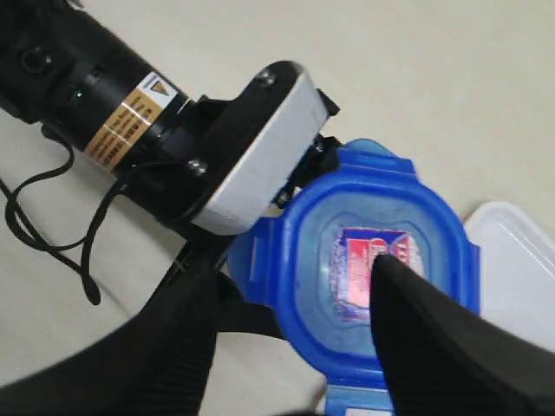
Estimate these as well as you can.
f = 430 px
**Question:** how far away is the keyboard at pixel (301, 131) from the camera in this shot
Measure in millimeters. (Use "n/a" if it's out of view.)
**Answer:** n/a

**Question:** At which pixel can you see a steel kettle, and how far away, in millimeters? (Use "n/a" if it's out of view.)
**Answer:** n/a

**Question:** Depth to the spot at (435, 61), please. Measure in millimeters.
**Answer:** 416 mm.

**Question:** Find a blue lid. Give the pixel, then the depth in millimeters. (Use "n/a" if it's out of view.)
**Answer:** (303, 285), 167 mm

